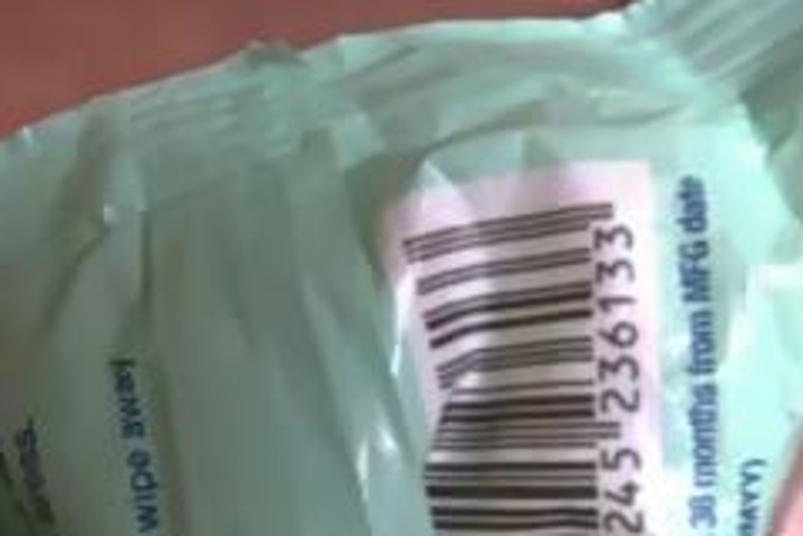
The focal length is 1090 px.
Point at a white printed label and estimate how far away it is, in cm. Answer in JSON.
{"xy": [520, 252], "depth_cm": 6.8}
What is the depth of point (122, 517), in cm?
6.9
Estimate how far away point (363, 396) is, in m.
0.070
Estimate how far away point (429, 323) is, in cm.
7.0
